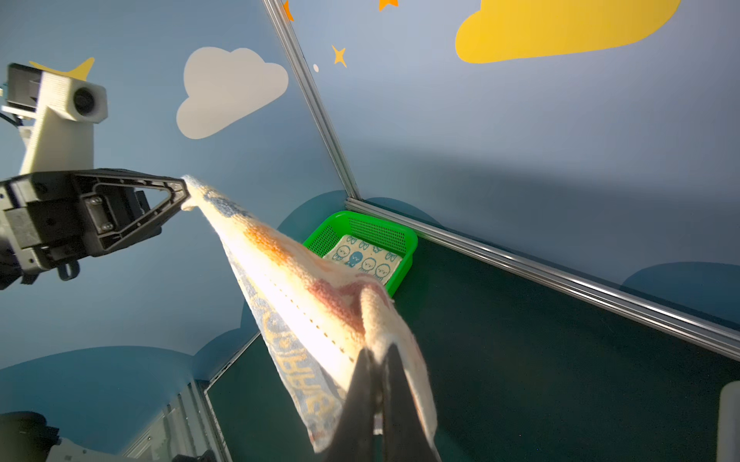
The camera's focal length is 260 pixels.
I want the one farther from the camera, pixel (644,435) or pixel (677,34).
pixel (644,435)
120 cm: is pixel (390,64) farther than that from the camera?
no
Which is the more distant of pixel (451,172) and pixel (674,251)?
pixel (451,172)
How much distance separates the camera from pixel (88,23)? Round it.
48 cm
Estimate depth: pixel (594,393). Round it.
47 cm
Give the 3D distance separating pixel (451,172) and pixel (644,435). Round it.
53 cm
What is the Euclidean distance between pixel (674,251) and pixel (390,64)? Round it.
58 cm
